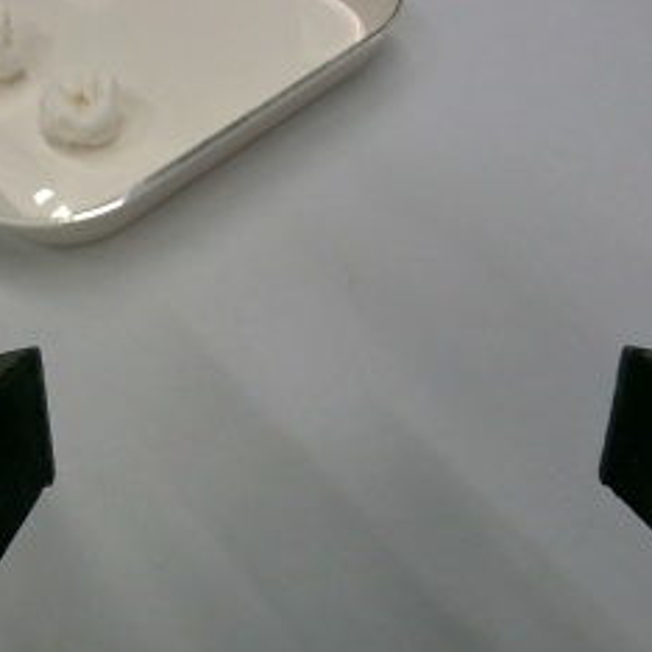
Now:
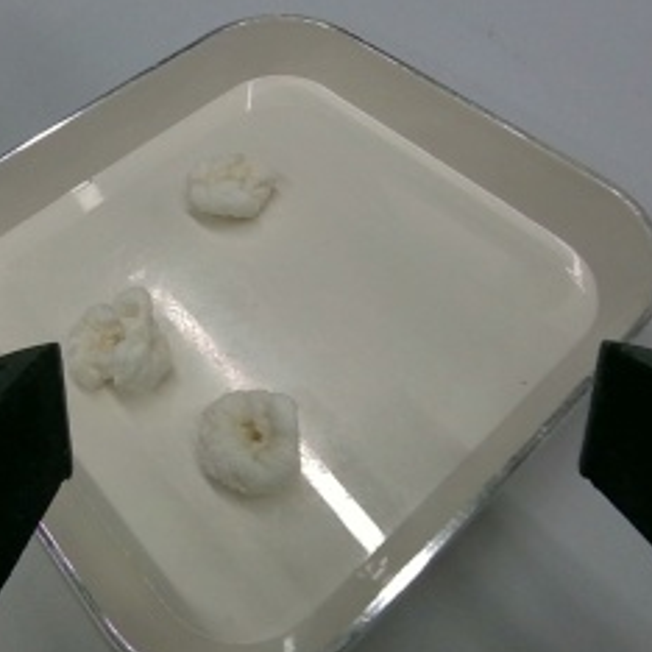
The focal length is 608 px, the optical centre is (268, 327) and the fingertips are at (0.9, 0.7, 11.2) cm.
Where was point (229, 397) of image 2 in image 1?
[66, 78]
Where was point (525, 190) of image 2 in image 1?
out of view
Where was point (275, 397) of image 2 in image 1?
[100, 73]
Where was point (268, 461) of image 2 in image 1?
[92, 113]
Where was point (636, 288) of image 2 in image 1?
[380, 9]
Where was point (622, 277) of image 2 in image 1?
[375, 8]
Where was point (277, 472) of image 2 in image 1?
[98, 120]
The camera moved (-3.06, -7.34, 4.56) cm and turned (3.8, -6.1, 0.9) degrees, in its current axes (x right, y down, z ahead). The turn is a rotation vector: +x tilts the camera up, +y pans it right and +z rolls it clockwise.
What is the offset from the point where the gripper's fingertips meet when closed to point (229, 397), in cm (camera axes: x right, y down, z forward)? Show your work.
In image 1: (66, 78)
Lens distortion: small
With the camera's turn undone = (66, 78) rotated by (-3.8, 6.1, -0.9) degrees = (136, 133)
Parallax in y = 133 - 397 = -264 px
Pixels from centre = 133 - 327 = -194 px
Depth = (focal length × move down - pixels from centre × move ahead) / parallax = (608 × (-7.34) - (-194) × 4.56) / (-264) = (-4462.72 - (-884.64)) / (-264) = -3578.08 / (-264) = 13.6 cm
Right of the camera = (x - centre x) × depth / focal length = (229 - 268) × 13.6 / 608 = -0.9 cm
Down from the camera = (y - centre y) × depth / focal length = (397 - 327) × 13.6 / 608 = 1.6 cm
From the fingertips = (right, down, depth) - fingertips = (-0.9, 1.6, 13.6) - (0.9, 0.7, 11.2) = (-1.8, 0.9, 2.4) cm
Between the fingers? no
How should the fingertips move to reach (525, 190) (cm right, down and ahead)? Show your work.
In image 1: out of view, so can't triangulate
Depth by eye ≈ 16.2 cm
Right of the camera = (x - centre x) × depth / focal length = (525 - 268) × 16.2 / 608 = 6.8 cm
Down from the camera = (y - centre y) × depth / focal length = (190 - 327) × 16.2 / 608 = -3.7 cm
From the fingertips = (right, down, depth) - fingertips = (6.8, -3.7, 16.2) - (0.9, 0.7, 11.2) = (5.9, -4.4, 5.0) cm
Between the fingers? no
